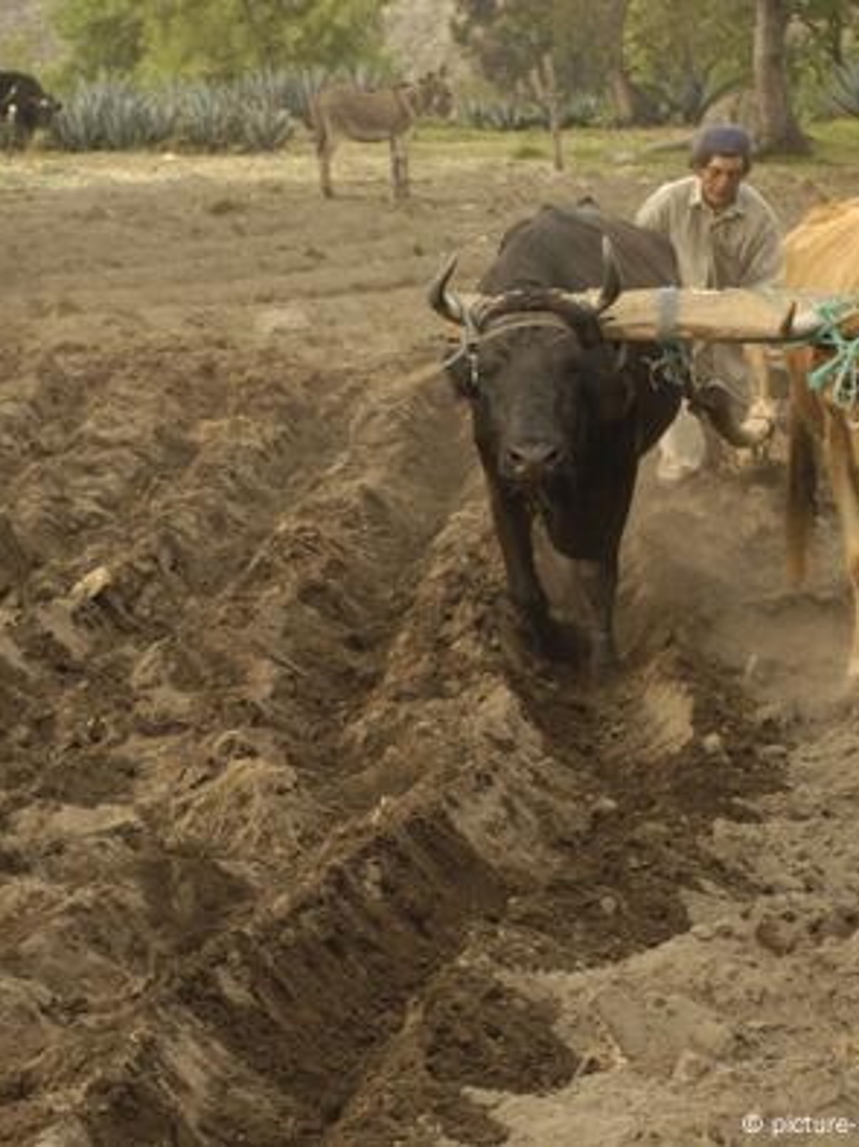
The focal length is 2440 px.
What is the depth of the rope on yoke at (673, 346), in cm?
828.9
